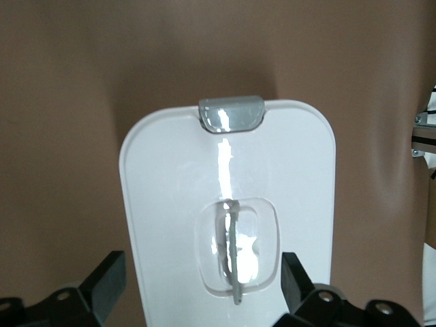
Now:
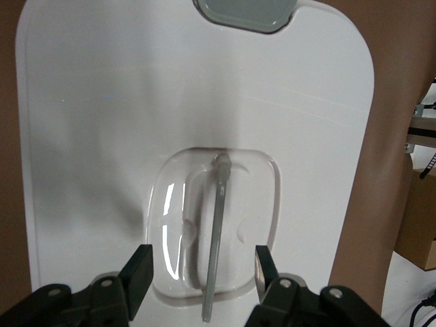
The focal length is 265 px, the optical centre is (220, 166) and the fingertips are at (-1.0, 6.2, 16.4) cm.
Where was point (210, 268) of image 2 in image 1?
[233, 272]
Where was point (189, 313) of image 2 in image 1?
[229, 300]
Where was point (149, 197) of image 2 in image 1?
[195, 234]
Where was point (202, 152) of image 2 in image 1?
[222, 204]
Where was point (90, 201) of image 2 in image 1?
[162, 239]
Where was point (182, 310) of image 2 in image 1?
[225, 299]
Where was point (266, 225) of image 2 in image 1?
[273, 241]
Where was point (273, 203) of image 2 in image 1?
[275, 226]
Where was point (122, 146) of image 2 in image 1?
[175, 208]
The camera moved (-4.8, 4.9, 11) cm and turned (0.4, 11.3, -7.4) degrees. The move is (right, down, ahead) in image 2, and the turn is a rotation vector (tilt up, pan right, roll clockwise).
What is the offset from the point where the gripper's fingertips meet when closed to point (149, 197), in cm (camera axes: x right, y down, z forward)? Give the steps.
Same point in image 1: (195, 234)
Lens distortion: small
Corrected for the turn = (195, 234) rotated by (-0.4, -11.3, 7.4) degrees = (131, 231)
Shift in y = 231 - 197 = 34 px
Pixels from centre = 231 - 166 = 65 px
Depth = (focal length * move down - pixels from centre * move ahead) / shift = (265 * 4.9 - 65 * 11) / 34 = (1298.5 - 715) / 34 = 583.5 / 34 = 17.2 cm
Right of the camera = (x - centre x) * depth / focal length = (149 - 220) * 17.2 / 265 = -4.6 cm
Down from the camera = (y - centre y) * depth / focal length = (197 - 166) * 17.2 / 265 = 2.0 cm
From the fingertips = (right, down, depth) - fingertips = (-4.6, 2.0, 17.2) - (-1.0, 6.2, 16.4) = (-3.6, -4.2, 0.8) cm
Between the fingers? no
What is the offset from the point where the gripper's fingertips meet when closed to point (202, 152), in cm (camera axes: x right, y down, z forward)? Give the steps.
Same point in image 1: (222, 204)
Lens distortion: small
Corrected for the turn = (222, 204) rotated by (-0.4, -11.3, 7.4) degrees = (164, 203)
Shift in y = 203 - 152 = 51 px
Pixels from centre = 203 - 166 = 37 px
Depth = (focal length * move down - pixels from centre * move ahead) / shift = (265 * 4.9 - 37 * 11) / 51 = (1298.5 - 407) / 51 = 891.5 / 51 = 17.5 cm
Right of the camera = (x - centre x) * depth / focal length = (202 - 220) * 17.5 / 265 = -1.2 cm
Down from the camera = (y - centre y) * depth / focal length = (152 - 166) * 17.5 / 265 = -0.9 cm
From the fingertips = (right, down, depth) - fingertips = (-1.2, -0.9, 17.5) - (-1.0, 6.2, 16.4) = (-0.2, -7.1, 1.1) cm
Between the fingers? no
